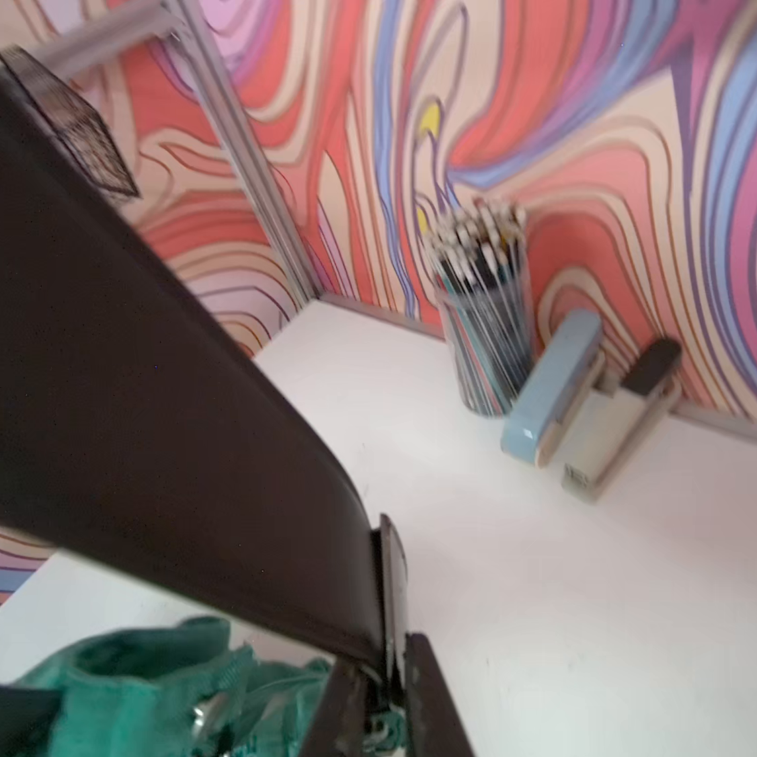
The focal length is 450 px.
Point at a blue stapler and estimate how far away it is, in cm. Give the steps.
Pixel: (571, 362)
Edge pixels: (516, 457), (598, 317)
Span in pixels = √((598 - 516)² + (457 - 317)²) = 162 px
Physical span ≈ 15.1 cm
Distance from the camera = focal length × physical span / span in pixels = 450 × 15.1 / 162 = 41.9 cm
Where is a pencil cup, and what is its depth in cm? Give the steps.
Pixel: (487, 320)
Edge pixels: (447, 343), (533, 324)
Span in pixels = √((533 - 447)² + (343 - 324)²) = 88 px
Physical span ≈ 8.1 cm
Distance from the camera = focal length × physical span / span in pixels = 450 × 8.1 / 88 = 41.4 cm
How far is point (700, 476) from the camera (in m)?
0.381
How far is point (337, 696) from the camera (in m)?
0.075
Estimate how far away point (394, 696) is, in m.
0.077
